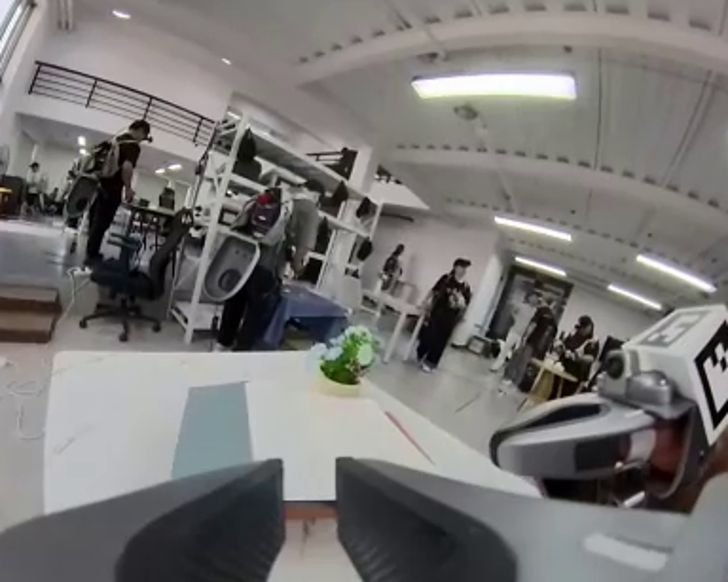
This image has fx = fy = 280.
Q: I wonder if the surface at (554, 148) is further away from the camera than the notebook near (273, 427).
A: Yes
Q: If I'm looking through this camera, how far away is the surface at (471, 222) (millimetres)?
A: The surface at (471, 222) sits about 5422 mm away.
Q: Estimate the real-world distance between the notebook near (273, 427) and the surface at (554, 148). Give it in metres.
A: Approximately 3.662 m.
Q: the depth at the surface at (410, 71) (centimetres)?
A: Estimated at 237.4 cm.
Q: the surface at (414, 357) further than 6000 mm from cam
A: No
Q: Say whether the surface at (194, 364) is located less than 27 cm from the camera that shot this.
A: No
